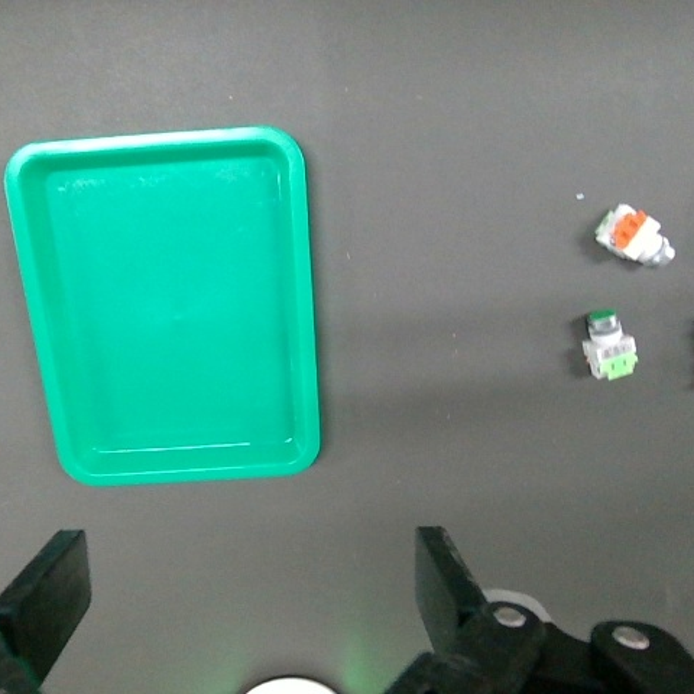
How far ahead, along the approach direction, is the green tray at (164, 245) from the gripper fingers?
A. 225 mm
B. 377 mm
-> B
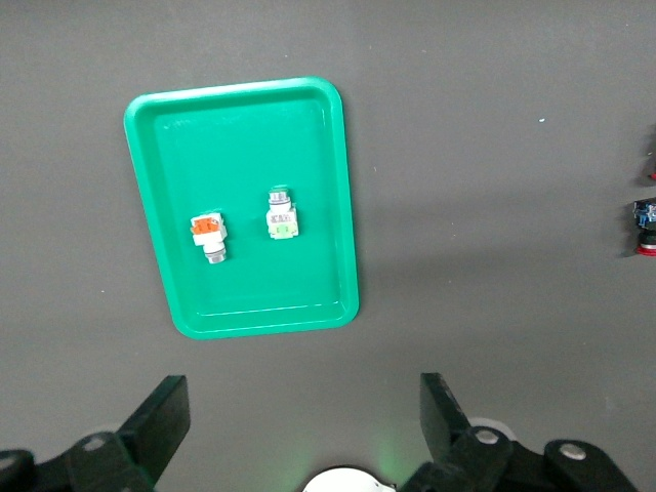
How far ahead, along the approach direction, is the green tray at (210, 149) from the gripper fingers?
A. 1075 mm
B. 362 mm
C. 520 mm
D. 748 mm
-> B
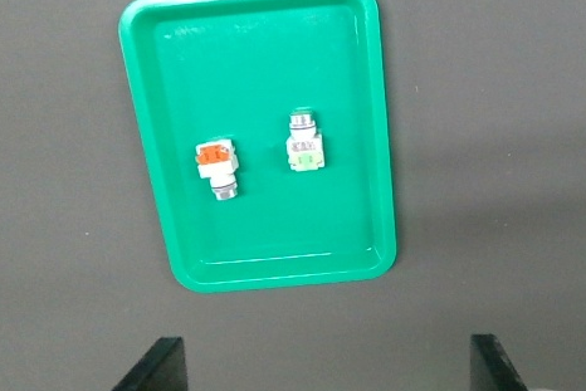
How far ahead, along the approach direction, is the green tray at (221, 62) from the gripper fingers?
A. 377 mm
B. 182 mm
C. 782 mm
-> A
